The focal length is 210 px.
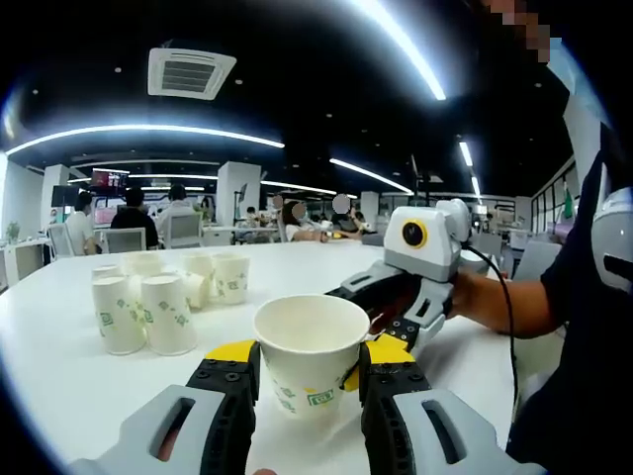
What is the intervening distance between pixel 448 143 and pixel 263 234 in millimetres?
3852

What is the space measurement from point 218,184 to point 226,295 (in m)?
4.88

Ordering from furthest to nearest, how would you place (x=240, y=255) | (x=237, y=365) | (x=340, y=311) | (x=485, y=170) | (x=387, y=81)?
(x=485, y=170)
(x=387, y=81)
(x=240, y=255)
(x=340, y=311)
(x=237, y=365)

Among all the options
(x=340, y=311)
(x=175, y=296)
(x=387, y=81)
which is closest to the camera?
(x=340, y=311)

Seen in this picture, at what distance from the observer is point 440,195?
4.66m

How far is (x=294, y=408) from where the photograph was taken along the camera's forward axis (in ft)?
0.37

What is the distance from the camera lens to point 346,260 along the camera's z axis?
77.0 centimetres

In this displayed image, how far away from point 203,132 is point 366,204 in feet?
13.22

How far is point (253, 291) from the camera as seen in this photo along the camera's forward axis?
1.345ft

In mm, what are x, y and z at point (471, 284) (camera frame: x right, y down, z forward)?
(194, 45, 203)

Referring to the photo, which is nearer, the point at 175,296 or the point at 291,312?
the point at 291,312

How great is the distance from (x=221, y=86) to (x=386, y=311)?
2732 mm

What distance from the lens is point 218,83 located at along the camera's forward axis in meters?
1.65

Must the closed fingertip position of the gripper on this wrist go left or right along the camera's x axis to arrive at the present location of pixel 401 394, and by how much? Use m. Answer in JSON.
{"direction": "right", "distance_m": 0.034}

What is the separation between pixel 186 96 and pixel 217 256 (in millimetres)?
2800

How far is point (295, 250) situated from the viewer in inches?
37.99

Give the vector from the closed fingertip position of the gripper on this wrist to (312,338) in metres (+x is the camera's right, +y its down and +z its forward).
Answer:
(0.001, 0.018, 0.025)

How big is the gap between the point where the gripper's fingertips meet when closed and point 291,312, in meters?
0.02

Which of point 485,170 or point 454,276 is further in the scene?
point 485,170

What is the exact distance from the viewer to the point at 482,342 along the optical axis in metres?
0.19

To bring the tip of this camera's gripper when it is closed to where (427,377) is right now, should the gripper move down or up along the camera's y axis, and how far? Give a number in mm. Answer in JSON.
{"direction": "down", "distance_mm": 79}

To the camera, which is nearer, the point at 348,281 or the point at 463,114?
the point at 348,281

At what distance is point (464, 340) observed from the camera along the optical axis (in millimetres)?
210

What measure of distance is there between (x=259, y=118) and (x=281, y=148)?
1.33 meters

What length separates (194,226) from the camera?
6.918 ft

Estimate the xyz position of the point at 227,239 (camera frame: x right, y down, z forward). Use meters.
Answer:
(-1.201, -0.114, 2.761)

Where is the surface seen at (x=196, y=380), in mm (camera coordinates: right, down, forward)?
(-47, 53, 62)
